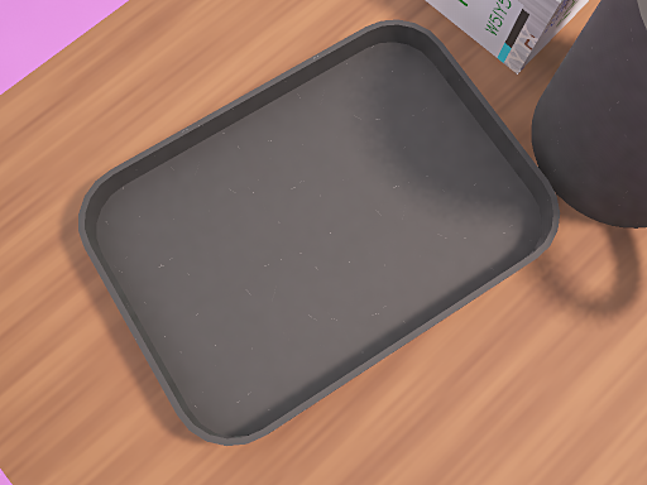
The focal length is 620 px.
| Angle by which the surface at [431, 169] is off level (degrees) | 0° |
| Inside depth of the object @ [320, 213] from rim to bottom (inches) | 0.5 inches |
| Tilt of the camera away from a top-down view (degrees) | 15° |
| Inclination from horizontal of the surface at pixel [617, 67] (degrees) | 88° |
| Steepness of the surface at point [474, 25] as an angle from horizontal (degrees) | 90° |
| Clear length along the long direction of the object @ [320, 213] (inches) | 6.5 inches |
